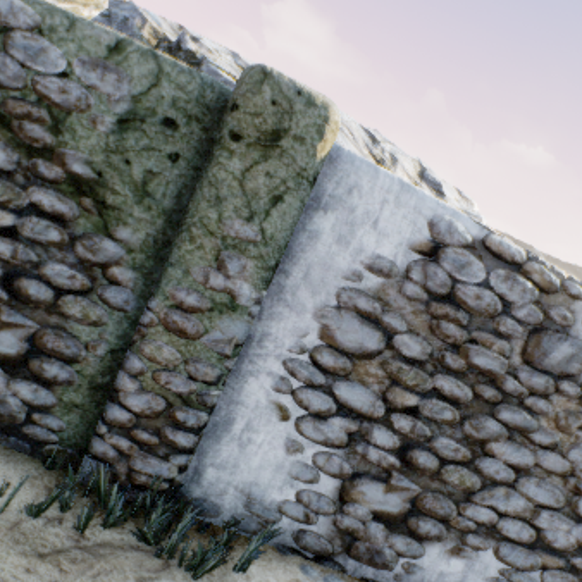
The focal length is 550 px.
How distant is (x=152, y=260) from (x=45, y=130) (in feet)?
3.49

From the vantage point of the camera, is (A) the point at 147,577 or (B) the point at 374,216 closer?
(A) the point at 147,577

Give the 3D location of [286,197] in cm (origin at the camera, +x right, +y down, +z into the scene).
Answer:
(-1, -62, 389)

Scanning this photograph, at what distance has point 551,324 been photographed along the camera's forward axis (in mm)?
4110

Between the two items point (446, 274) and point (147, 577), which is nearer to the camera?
point (147, 577)

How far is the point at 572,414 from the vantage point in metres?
4.17

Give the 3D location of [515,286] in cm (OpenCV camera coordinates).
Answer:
(172, -2, 409)

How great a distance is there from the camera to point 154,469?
4.06 meters

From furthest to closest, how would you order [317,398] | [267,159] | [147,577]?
1. [317,398]
2. [267,159]
3. [147,577]

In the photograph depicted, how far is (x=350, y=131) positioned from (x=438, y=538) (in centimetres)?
1068

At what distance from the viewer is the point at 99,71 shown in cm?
397

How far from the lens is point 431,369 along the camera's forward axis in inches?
163

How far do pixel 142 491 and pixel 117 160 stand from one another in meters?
2.36

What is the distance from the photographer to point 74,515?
3695 millimetres

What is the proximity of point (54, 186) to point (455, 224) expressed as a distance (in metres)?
2.81

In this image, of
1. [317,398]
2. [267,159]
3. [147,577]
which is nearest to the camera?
[147,577]

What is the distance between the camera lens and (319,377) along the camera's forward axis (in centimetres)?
414

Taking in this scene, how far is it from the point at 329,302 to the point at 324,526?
182 centimetres

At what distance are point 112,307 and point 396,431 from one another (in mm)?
2314

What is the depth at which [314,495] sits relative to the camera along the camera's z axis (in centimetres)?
422

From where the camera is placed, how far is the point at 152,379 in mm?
3999

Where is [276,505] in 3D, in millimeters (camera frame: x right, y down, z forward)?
(-108, 1714, 4228)

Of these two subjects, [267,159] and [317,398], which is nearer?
[267,159]
